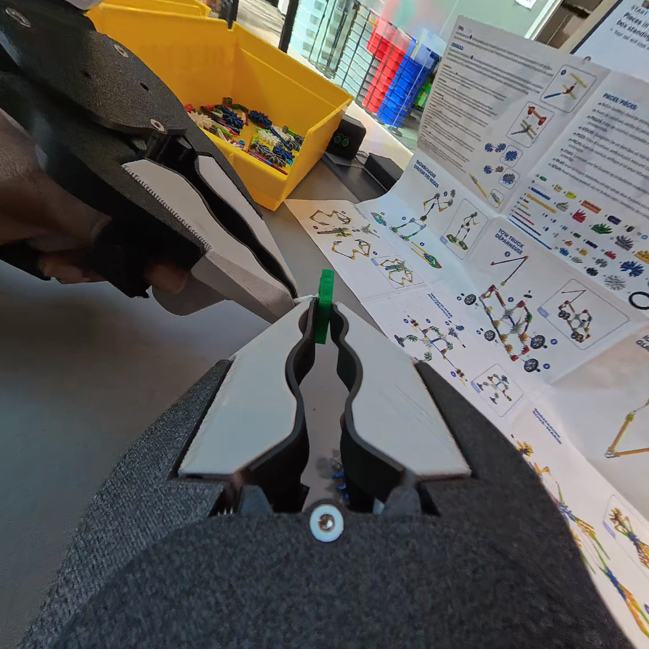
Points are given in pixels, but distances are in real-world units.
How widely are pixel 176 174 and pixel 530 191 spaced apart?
374 millimetres

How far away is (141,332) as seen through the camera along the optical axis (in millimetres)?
205

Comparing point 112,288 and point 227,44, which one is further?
point 227,44

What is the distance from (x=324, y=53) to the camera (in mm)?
4751

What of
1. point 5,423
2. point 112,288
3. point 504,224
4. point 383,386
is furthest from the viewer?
point 504,224

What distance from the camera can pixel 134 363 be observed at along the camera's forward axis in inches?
7.46

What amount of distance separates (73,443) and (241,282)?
0.12 meters

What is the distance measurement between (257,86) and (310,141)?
0.941 ft

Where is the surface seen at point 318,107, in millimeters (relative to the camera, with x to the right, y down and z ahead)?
(-10, -368, 516)

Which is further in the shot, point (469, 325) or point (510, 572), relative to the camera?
point (469, 325)

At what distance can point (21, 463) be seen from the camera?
0.14 meters

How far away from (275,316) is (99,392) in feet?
0.38

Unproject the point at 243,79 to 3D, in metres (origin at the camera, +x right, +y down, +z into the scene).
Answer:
(-0.136, -0.410, 0.511)

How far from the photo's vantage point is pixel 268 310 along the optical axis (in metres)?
0.15

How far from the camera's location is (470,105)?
1.208ft

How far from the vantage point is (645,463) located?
0.29 metres

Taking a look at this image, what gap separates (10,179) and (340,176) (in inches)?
19.45

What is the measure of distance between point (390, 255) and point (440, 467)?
1.262ft

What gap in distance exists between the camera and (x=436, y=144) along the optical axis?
16.81 inches

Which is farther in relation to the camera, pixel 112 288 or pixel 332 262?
pixel 332 262

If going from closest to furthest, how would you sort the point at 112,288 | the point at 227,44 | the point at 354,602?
the point at 354,602, the point at 112,288, the point at 227,44

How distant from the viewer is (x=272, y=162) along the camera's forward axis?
445 mm

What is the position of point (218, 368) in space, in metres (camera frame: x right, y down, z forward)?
(-0.034, 0.014, 0.093)
